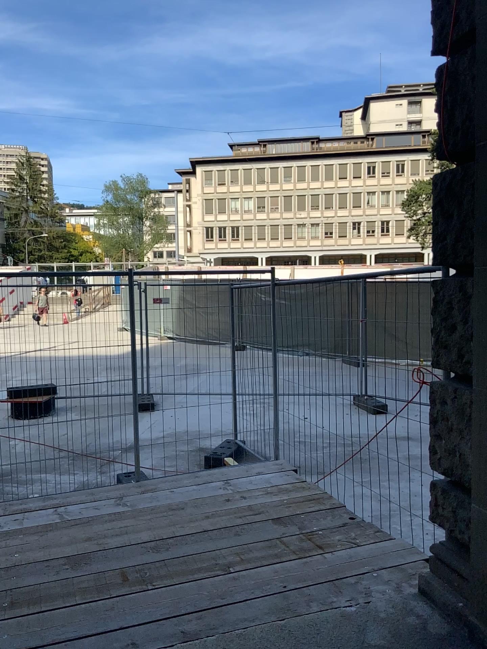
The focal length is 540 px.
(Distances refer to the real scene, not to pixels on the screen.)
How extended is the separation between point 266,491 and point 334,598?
144cm

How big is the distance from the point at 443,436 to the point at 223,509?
184 centimetres

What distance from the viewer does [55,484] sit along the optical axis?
4289 mm

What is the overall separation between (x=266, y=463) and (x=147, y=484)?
1.15 m

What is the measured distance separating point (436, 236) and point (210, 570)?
2.18 meters

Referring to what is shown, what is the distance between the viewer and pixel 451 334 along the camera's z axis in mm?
2607

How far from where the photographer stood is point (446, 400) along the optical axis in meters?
2.59

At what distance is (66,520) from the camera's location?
3.71 meters

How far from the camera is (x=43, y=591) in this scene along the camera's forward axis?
285cm

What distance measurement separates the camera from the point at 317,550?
3264mm

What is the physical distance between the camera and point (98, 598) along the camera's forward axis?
2.77 metres

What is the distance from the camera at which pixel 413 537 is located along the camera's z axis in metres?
4.23

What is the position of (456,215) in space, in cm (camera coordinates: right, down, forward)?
(99, -47, 251)

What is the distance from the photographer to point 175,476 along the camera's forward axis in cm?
464

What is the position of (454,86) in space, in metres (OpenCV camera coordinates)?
(0.98, -1.08, 2.51)

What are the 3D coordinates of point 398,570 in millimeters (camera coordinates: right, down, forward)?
(867, 1409, 3002)

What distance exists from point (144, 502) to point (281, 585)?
1.47 metres
